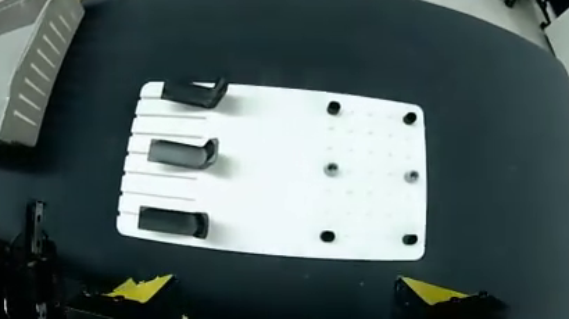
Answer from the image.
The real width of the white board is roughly 0.158 metres.
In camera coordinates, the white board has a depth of 0.260 metres.
